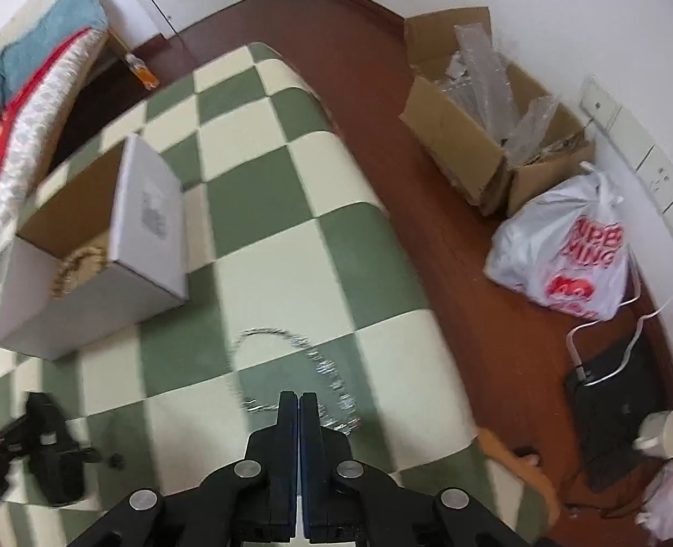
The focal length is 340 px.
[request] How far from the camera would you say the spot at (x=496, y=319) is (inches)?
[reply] 23.8 in
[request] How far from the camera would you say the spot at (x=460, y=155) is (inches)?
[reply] 23.9 in
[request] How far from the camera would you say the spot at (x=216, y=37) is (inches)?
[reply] 55.6 in
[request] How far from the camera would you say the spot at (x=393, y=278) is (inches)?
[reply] 7.8 in
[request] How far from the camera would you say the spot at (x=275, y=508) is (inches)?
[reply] 2.3 in
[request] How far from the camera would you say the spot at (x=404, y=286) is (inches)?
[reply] 7.6 in
